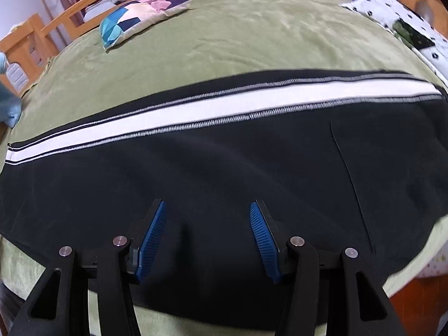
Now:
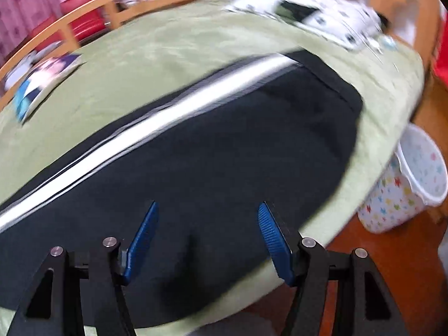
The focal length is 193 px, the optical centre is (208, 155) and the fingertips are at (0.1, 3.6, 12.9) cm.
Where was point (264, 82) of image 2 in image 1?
[421, 99]
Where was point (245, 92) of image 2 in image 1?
[408, 102]
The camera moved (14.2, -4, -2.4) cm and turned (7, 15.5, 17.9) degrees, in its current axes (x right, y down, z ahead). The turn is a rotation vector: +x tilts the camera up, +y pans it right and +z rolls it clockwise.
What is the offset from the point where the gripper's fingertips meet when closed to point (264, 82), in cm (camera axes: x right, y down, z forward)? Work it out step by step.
Match in image 1: (421, 99)
Lens distortion: too large to triangulate
Depth ≈ 24.4 cm
Right of the camera ≈ 7.6 cm
Down from the camera ≈ -9.9 cm
Offset = (right, down, depth) - fingertips = (7.6, -9.9, 24.4) - (0.1, 3.6, 12.9) = (7.5, -13.5, 11.5) cm
Would the fingertips close on that exact spot? no
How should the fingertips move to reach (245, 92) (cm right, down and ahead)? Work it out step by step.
Match in image 1: (408, 102)
Lens distortion: too large to triangulate
Depth ≈ 24.6 cm
Right of the camera ≈ 5.0 cm
Down from the camera ≈ -8.3 cm
Offset = (right, down, depth) - fingertips = (5.0, -8.3, 24.6) - (0.1, 3.6, 12.9) = (4.9, -11.9, 11.7) cm
Would the fingertips close on that exact spot? no
